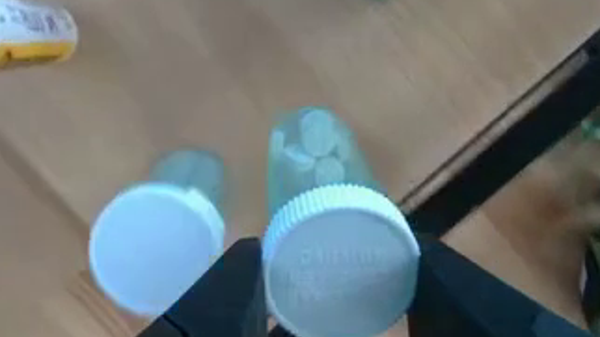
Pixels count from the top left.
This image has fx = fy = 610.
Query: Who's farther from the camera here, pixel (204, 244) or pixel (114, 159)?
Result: Pixel (114, 159)
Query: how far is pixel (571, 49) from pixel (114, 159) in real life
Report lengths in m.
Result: 0.138 meters
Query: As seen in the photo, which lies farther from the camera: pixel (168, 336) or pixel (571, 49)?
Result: Pixel (571, 49)
